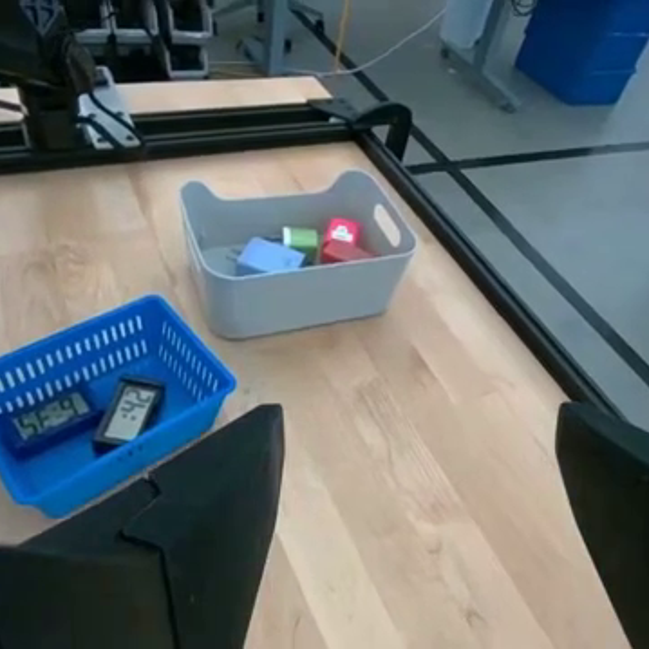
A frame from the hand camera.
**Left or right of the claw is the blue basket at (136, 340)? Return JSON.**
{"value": "left"}

